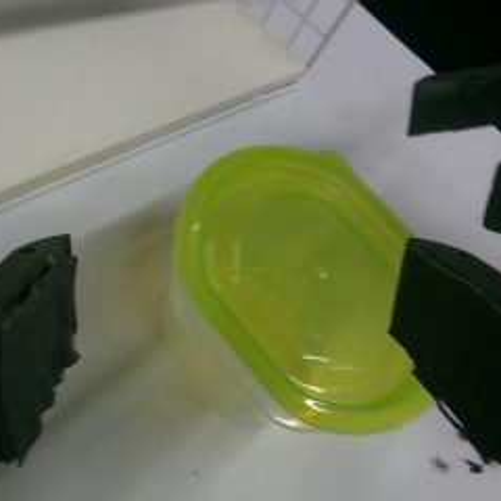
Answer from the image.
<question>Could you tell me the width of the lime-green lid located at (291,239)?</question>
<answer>10.1 centimeters</answer>
